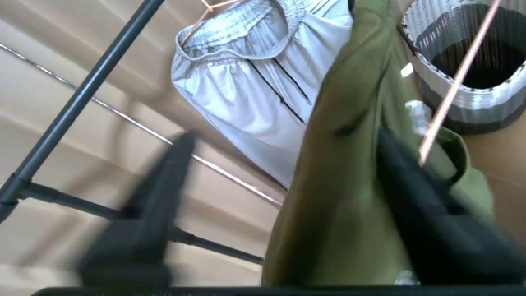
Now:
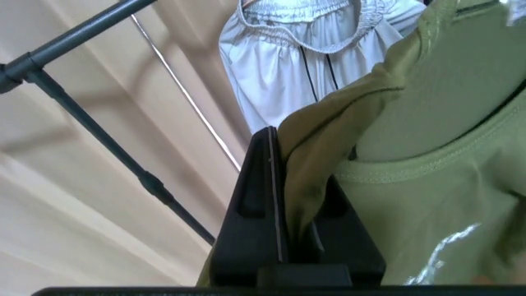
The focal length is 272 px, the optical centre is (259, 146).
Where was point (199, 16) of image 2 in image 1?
[144, 66]
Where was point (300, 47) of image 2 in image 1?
[246, 59]
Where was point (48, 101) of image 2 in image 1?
[41, 202]
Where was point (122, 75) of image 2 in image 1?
[100, 149]
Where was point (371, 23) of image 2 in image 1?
[298, 19]
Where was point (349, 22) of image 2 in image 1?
[279, 21]
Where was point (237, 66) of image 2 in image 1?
[198, 95]
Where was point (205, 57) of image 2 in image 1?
[167, 101]
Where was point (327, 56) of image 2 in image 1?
[273, 58]
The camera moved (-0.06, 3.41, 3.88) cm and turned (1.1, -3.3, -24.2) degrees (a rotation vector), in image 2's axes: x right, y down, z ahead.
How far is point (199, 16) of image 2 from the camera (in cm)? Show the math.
Same point in image 1: (144, 66)
Lens distortion: small
With the camera's turn undone = (144, 66) rotated by (-1.1, 3.3, 24.2) degrees = (203, 37)
Disparity in y = 37 - 16 = 21 px
Pixels from centre = 37 - 146 = -109 px
Depth = (focal length · move down - pixels from centre · move ahead) / disparity = (272 · 3.41 - (-109) · 3.88) / 21 = (927.52 - (-422.92)) / 21 = 1350.44 / 21 = 64.3 cm
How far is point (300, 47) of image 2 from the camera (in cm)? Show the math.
Same point in image 1: (246, 59)
Lens distortion: small
With the camera's turn undone = (246, 59) rotated by (-1.1, 3.3, 24.2) degrees = (297, 70)
Disparity in y = 70 - 47 = 23 px
Pixels from centre = 70 - 146 = -76 px
Depth = (focal length · move down - pixels from centre · move ahead) / disparity = (272 · 3.41 - (-76) · 3.88) / 23 = (927.52 - (-294.88)) / 23 = 1222.4 / 23 = 53.1 cm
